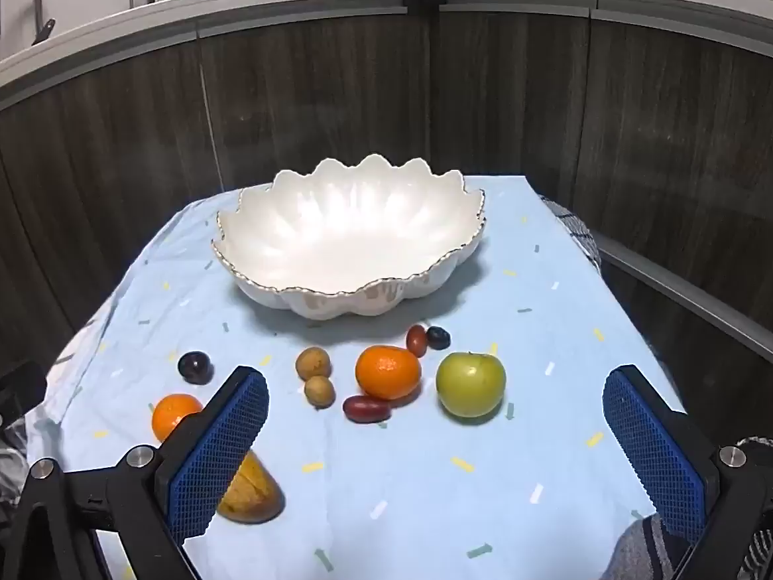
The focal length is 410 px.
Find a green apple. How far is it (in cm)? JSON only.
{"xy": [471, 380], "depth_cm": 25.5}
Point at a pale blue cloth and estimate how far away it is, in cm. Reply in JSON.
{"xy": [530, 296], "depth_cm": 38.7}
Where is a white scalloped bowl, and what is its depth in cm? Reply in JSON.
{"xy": [338, 239], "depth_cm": 47.5}
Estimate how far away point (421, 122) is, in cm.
84.1
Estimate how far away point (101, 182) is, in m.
0.503
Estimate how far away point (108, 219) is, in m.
0.534
